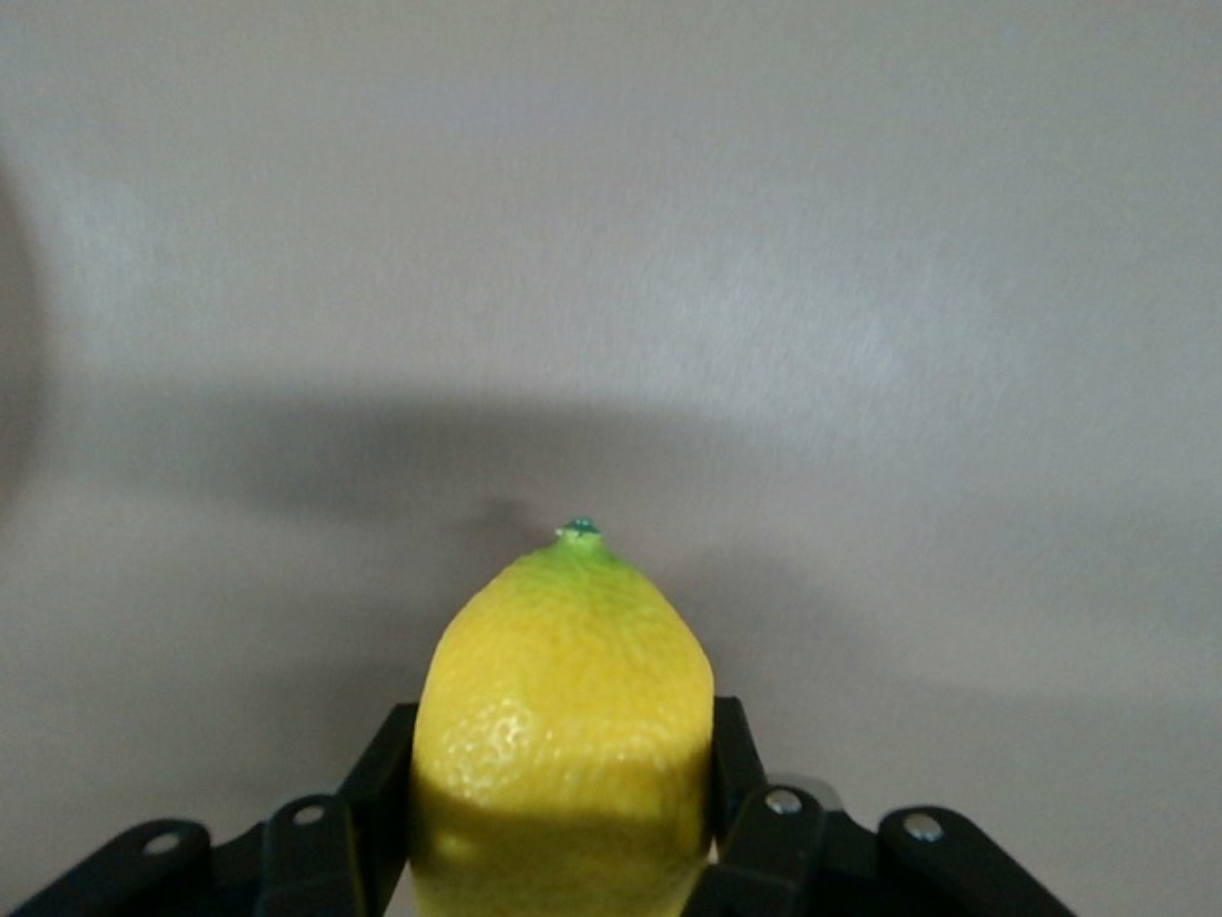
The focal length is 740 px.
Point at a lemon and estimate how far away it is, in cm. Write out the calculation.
Location: (566, 717)
Edge pixels: (419, 718), (711, 718)
Span in the image = 711 − 419 = 292 px
True span ≈ 5.3 cm
Distance = focal length × true span ÷ span in the image = 740 × 5.3 ÷ 292 = 13.4 cm
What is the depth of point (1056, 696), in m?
0.200
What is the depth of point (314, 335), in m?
0.196
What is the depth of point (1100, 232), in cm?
18.9
